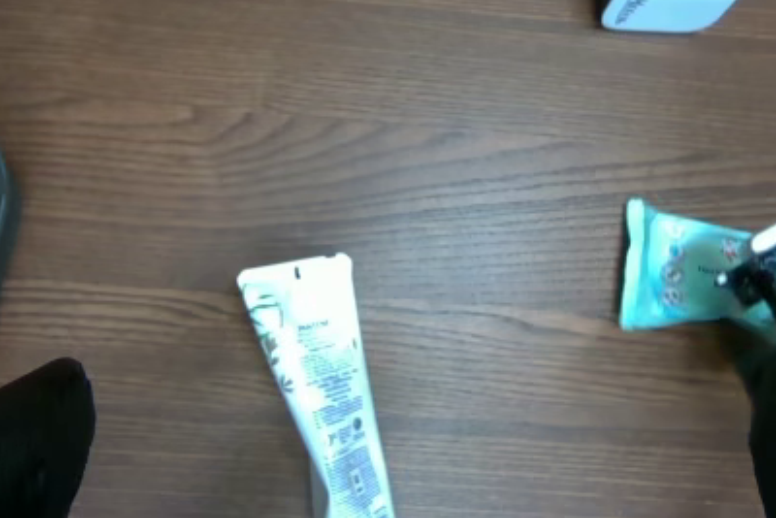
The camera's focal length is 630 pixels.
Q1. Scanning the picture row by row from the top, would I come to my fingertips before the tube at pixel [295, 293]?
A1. No.

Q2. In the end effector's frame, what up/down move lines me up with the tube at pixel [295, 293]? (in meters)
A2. The TCP, moving up or down in the tool frame to center on the tube at pixel [295, 293], needs to go 0.162 meters down.

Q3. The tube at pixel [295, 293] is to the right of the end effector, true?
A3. no

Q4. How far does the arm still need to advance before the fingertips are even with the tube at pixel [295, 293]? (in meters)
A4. 0.240 meters in the pointing direction.

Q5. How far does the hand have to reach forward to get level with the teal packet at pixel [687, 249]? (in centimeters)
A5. Roughly 29.1 centimeters ahead of the tips.

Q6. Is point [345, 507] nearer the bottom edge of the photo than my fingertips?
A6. Yes.

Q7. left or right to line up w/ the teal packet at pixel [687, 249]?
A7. Looks like right.

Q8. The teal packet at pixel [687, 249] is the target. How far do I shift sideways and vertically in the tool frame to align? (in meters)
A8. Move the gripper 0.187 meters to the right and 0.163 meters down.

